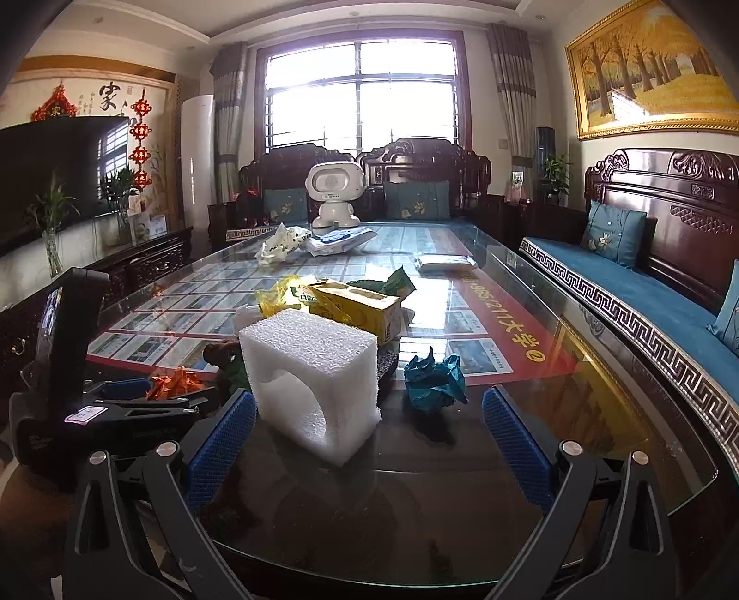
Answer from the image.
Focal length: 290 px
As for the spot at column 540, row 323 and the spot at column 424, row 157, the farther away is the spot at column 424, row 157.
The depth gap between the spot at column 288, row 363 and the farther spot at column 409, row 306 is 27 cm.
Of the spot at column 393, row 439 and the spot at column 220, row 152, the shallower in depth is the spot at column 393, row 439.
